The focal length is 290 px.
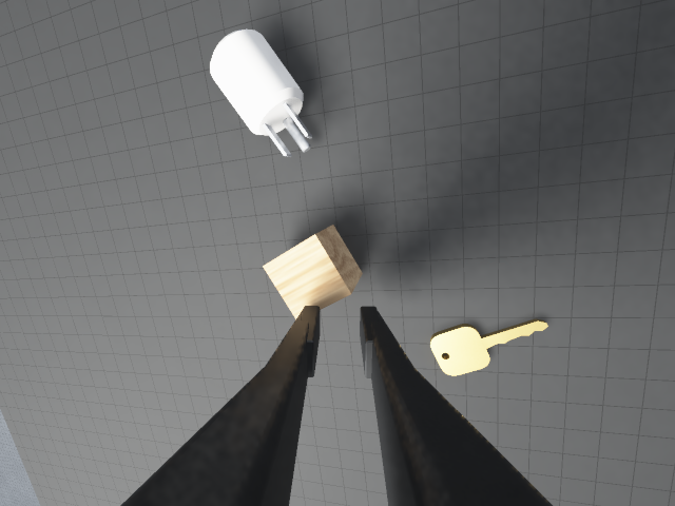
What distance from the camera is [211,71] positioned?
0.124 meters

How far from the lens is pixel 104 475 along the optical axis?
25.7 centimetres

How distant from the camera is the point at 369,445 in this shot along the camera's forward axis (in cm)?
17.9

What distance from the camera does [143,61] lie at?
157mm

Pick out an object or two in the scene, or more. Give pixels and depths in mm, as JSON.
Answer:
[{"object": "plug", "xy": [259, 88], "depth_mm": 116}, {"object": "cube", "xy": [314, 272], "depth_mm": 127}, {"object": "key", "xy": [474, 345], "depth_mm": 145}]

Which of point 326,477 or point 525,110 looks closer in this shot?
point 525,110

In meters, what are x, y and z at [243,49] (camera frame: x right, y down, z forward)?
(-0.038, -0.082, 0.115)

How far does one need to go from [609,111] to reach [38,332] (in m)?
0.389

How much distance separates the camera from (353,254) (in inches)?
6.03

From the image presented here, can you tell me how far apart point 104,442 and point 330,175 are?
29.7 centimetres

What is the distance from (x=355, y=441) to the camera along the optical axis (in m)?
0.181

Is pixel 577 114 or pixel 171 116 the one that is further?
pixel 171 116

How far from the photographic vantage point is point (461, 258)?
0.140 metres

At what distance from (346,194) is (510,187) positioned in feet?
0.246

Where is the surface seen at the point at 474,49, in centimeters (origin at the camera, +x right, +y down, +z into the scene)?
(5.7, -8.5, 12.0)

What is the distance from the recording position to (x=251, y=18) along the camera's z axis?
0.453ft

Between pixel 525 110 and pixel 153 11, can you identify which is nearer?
pixel 525 110

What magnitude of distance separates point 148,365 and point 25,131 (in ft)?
0.577
